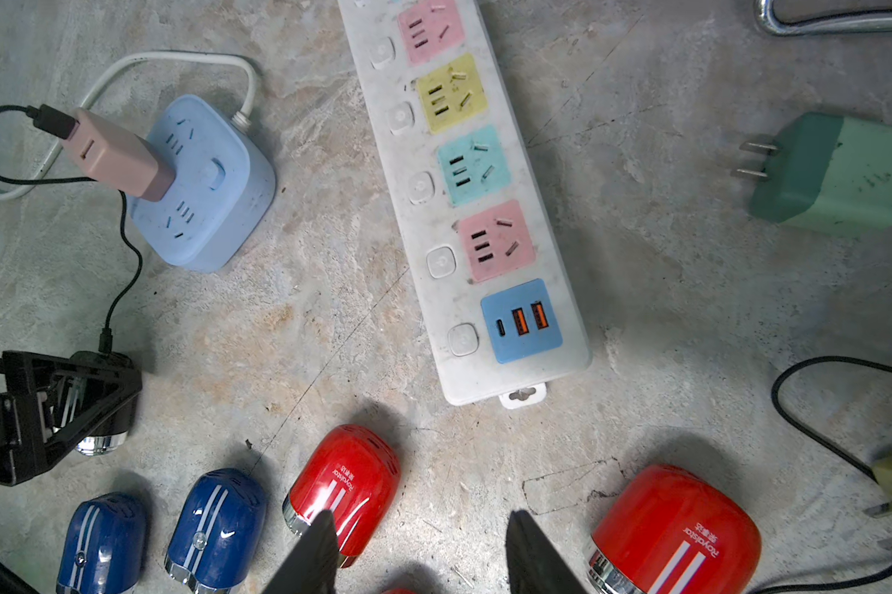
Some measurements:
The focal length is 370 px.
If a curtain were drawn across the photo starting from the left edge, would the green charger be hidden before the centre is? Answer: No
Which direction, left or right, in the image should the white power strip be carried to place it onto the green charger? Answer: Right
